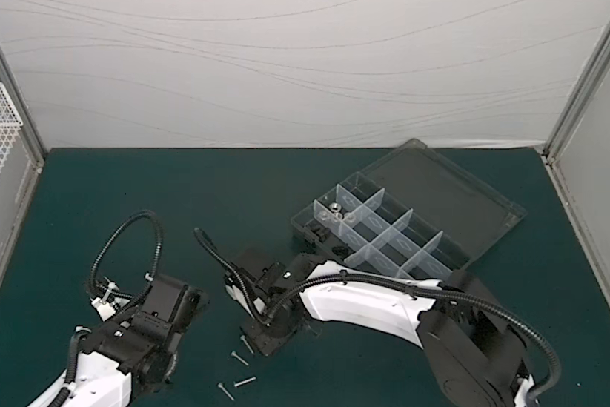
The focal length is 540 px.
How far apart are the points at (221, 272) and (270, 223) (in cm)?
30.2
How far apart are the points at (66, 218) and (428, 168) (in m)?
0.794
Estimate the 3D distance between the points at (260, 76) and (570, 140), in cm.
72.1
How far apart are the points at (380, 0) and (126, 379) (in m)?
0.780
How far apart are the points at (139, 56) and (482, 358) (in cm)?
84.5
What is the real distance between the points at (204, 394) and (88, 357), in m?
0.365
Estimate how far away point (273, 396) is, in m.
0.878
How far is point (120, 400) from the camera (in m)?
0.561
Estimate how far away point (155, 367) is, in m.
0.607
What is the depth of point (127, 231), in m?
0.725
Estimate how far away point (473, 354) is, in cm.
54.1
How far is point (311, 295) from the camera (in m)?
0.664
